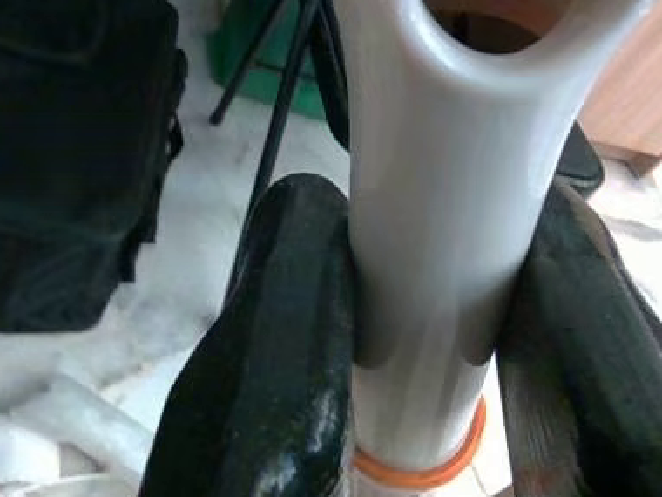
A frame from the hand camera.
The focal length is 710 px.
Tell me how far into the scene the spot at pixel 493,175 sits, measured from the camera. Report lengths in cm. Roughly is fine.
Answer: 6
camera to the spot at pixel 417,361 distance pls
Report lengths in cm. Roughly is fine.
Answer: 9
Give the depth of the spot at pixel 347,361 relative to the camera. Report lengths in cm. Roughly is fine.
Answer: 7
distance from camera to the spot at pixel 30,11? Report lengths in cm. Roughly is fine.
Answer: 86
